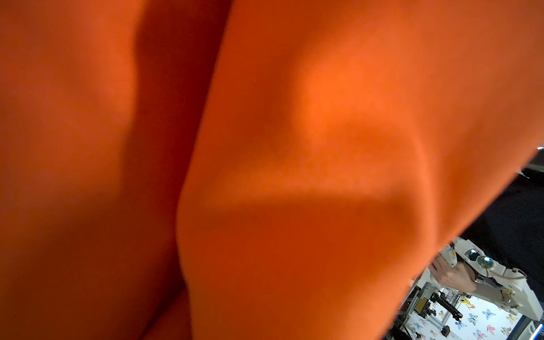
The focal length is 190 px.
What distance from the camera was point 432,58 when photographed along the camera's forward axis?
0.171 feet

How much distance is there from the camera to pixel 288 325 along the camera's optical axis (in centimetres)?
5.8

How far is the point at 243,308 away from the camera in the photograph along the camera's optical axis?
0.061m

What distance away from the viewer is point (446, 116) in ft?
0.180

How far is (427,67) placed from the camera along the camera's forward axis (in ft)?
0.173

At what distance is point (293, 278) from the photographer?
61mm

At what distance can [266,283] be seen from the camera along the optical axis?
6.1 centimetres

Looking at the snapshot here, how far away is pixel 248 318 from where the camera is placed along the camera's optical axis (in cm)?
6.1

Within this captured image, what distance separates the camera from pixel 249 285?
61 mm

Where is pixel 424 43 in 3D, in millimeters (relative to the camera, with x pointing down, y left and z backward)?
(-31, -41, -51)
